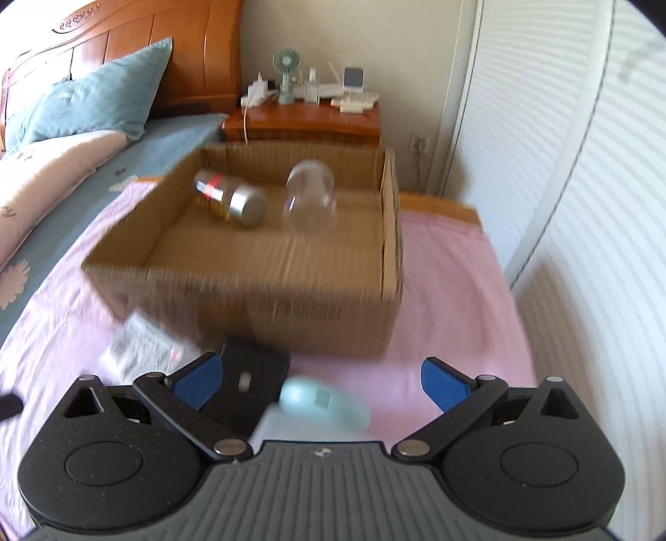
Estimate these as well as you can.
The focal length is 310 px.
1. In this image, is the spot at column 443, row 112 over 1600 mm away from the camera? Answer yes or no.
No.
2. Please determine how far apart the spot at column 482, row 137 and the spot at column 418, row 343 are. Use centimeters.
87.0 cm.
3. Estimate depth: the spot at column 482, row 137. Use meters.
0.805 m.
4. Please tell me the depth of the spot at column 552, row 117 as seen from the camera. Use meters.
0.423 m.
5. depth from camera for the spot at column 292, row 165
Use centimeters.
36.6 cm.
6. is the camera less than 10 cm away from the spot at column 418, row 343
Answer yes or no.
No.
